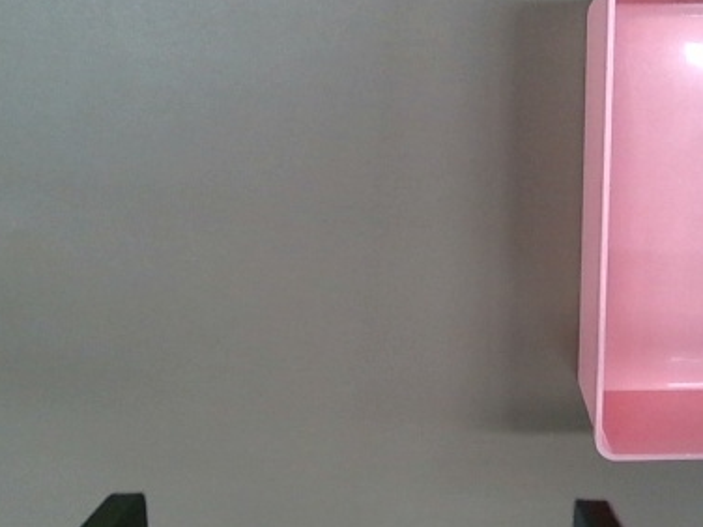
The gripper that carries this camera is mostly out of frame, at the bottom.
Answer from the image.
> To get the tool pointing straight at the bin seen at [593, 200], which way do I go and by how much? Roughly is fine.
The offset is 136 mm right and 54 mm up.
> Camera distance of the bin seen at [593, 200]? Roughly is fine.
I'd estimate 494 mm.
